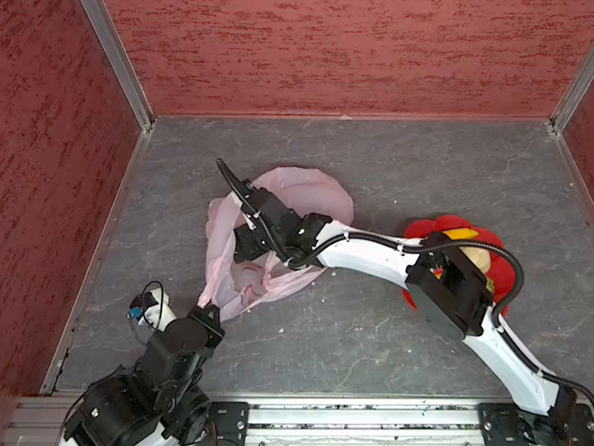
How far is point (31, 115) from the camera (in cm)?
80.2
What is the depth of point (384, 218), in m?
1.033
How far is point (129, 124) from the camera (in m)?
1.201
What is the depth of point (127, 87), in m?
1.176
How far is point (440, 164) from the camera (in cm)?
114.6
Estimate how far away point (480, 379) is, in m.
0.811
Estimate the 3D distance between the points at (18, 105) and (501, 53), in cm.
105.3
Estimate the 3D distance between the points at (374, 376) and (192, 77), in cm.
85.3
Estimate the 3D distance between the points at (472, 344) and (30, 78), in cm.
88.0
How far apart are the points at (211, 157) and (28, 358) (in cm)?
56.5
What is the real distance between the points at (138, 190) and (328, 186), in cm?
49.3
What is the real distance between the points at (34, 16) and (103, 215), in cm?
47.0
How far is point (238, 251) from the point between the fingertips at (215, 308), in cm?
11.3
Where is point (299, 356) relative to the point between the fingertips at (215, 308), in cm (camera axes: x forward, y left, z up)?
5.7, -14.7, -11.2
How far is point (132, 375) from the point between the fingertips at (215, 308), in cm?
21.5
